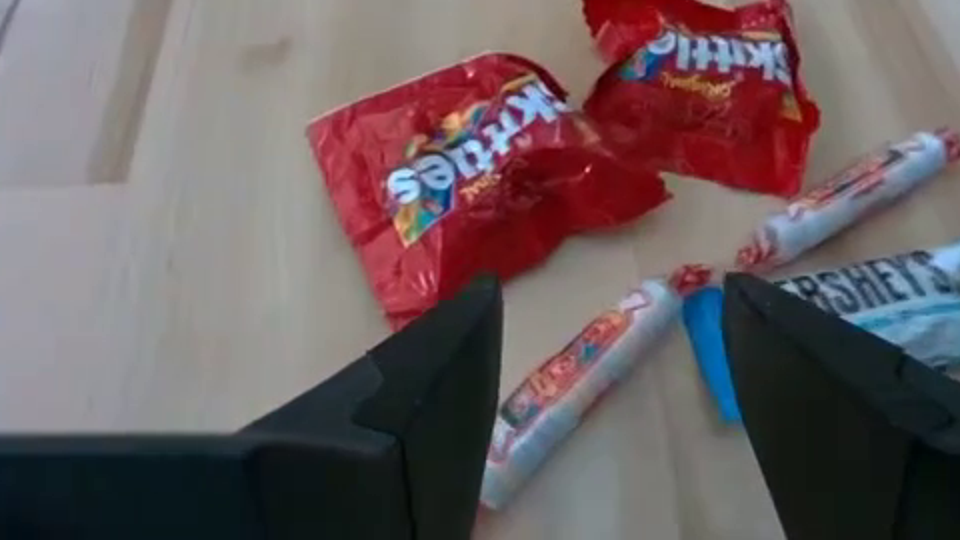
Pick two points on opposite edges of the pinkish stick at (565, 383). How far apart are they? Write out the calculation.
Actual size ≈ 1.5 cm
Opposite edges: (542, 362), (590, 406)
Size in pixels = √((590 - 542)² + (406 - 362)²) = 65 px
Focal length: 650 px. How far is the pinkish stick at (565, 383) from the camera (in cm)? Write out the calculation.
Distance from the camera = focal length × actual size / size in pixels = 650 × 1.5 / 65 = 15.0 cm
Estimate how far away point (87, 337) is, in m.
0.147
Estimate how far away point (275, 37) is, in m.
0.195
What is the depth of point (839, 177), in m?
0.177
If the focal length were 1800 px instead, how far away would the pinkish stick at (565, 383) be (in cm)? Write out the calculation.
Distance from the camera = focal length × actual size / size in pixels = 1800 × 1.5 / 65 = 41.5 cm
